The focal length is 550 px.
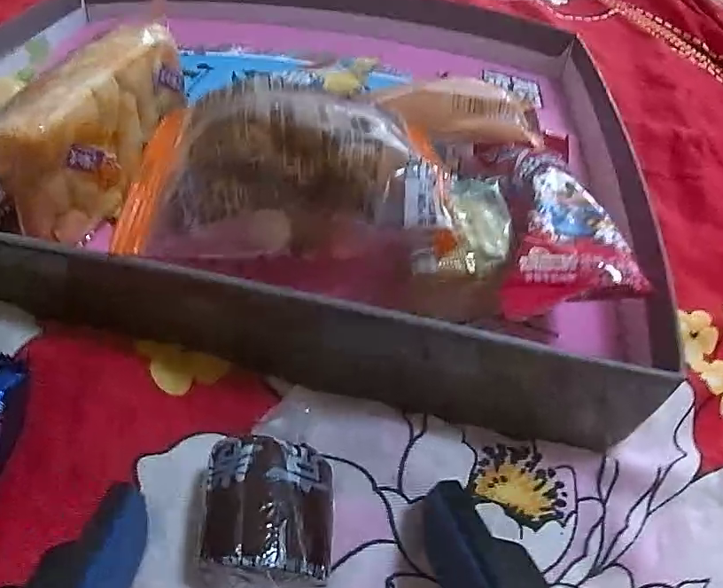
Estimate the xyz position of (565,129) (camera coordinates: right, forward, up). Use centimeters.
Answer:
(9.7, 23.7, 7.8)

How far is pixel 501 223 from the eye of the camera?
146 millimetres

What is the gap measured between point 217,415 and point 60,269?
54 mm

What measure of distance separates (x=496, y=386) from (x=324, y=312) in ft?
0.141

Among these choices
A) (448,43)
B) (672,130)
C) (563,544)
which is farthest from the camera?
(448,43)

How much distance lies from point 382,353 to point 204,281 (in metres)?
0.042

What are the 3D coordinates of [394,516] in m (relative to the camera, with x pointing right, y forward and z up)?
(0.008, 0.116, -0.050)

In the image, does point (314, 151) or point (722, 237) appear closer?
point (314, 151)

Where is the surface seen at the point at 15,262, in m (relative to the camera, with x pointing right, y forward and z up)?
(-0.090, 0.123, 0.010)

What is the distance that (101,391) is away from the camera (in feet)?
0.411

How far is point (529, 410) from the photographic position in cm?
12.5

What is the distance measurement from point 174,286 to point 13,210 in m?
0.068

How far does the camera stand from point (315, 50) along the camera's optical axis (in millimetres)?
263

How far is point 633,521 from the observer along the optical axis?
0.388 feet

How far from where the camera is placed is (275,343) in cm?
12.5

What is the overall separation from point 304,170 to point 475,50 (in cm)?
19.8

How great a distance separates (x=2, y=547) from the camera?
9.6 centimetres

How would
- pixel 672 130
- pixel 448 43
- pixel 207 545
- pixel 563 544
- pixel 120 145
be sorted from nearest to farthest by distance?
pixel 207 545, pixel 563 544, pixel 120 145, pixel 672 130, pixel 448 43

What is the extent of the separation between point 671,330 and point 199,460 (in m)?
0.120

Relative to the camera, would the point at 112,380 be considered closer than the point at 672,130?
Yes

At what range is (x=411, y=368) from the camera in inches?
4.82

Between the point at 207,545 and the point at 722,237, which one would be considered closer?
the point at 207,545

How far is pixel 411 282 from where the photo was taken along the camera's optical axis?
138mm
